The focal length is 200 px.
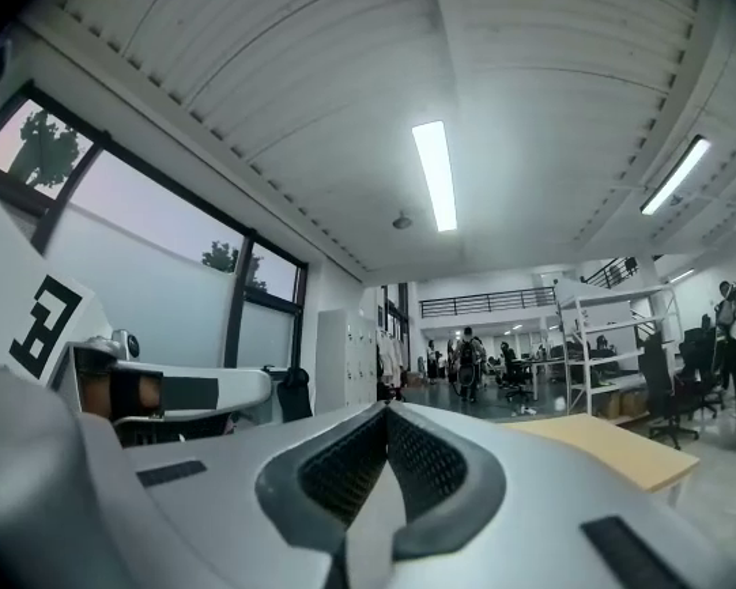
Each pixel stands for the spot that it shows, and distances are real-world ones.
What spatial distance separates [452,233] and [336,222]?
1470 mm

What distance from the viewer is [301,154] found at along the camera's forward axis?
4.951 feet

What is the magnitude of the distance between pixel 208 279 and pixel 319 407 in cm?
169.2

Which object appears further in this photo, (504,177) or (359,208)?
(359,208)

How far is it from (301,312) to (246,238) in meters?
1.061

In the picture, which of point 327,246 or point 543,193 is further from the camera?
point 327,246

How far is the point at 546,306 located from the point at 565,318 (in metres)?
2.527

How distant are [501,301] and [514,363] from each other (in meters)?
1.804

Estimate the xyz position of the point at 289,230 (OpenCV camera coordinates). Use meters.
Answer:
(-0.861, -0.693, 2.146)

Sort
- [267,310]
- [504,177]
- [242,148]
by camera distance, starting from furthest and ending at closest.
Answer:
[267,310] > [504,177] > [242,148]

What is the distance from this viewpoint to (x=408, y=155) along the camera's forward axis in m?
1.493

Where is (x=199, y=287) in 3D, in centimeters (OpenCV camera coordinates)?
(-145.8, -7.0, 153.7)

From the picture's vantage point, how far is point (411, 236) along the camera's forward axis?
2.612m

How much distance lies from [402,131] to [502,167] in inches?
37.86

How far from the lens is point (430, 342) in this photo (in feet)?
17.499

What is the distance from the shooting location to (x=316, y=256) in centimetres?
261.6

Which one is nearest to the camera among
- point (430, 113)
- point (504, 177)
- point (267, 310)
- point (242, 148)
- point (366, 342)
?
point (430, 113)

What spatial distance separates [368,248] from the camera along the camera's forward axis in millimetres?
2952

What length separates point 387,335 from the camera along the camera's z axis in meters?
3.659

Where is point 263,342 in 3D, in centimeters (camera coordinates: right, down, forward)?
(-113.7, 50.3, 209.2)

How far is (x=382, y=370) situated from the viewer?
10.822 feet

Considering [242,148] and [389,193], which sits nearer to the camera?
[242,148]

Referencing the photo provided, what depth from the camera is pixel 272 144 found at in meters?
1.393
